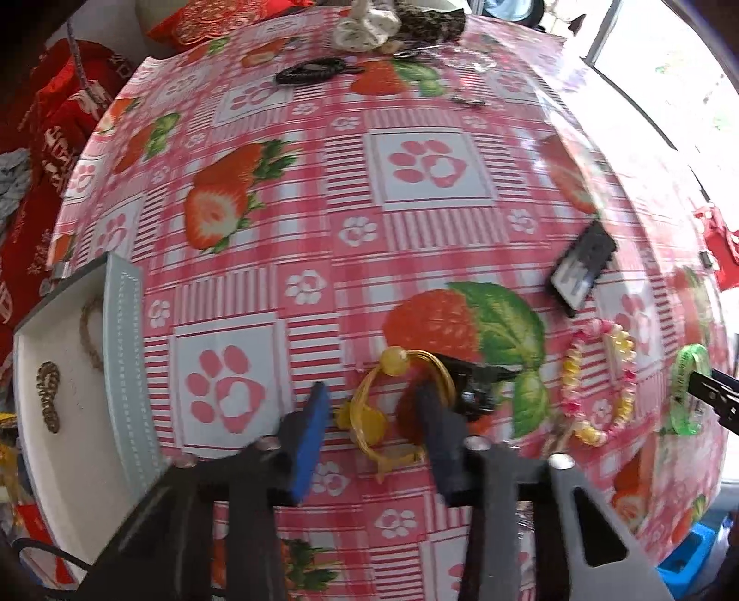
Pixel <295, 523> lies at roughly 4.4 inches from the camera.
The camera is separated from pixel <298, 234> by 5.8 inches.
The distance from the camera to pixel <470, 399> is 4.3 inches.
